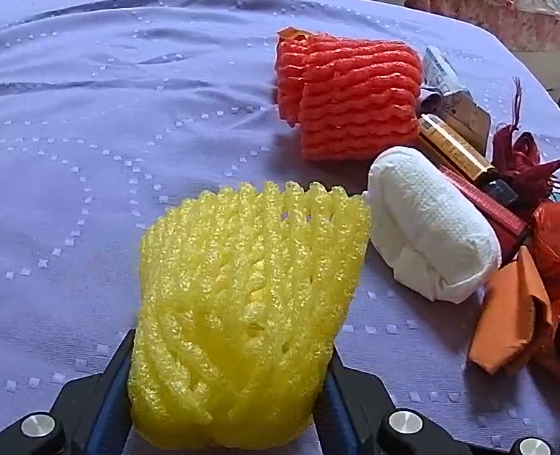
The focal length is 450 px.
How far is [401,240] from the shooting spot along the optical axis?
0.556 feet

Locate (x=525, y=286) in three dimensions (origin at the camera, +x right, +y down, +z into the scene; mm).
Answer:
(84, 19, 135)

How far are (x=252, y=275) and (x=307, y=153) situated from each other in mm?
119

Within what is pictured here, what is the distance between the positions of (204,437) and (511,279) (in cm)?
12.0

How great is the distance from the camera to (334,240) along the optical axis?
4.07 inches

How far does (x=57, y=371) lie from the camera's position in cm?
12.5

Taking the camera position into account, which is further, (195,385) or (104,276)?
(104,276)

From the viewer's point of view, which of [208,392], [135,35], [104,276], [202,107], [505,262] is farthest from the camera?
[135,35]

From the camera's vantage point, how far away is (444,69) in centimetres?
24.8

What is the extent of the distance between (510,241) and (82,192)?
0.604 feet

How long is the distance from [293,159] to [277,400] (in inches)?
5.77

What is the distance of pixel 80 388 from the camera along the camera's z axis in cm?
8.5

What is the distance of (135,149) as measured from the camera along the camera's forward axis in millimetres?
207

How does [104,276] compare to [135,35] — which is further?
[135,35]

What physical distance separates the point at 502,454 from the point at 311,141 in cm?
15.4

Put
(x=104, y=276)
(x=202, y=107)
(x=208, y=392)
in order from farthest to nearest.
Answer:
(x=202, y=107) > (x=104, y=276) > (x=208, y=392)

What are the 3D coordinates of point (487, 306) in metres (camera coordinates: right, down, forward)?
(0.078, 0.029, 0.153)

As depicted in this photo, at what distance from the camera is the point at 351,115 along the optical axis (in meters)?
0.188

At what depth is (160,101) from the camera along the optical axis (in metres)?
0.240

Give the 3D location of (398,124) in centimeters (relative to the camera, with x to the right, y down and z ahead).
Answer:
(5.2, -4.4, 18.5)

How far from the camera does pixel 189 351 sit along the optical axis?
0.089 m

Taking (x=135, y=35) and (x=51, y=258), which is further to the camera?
(x=135, y=35)

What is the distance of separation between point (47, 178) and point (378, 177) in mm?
144
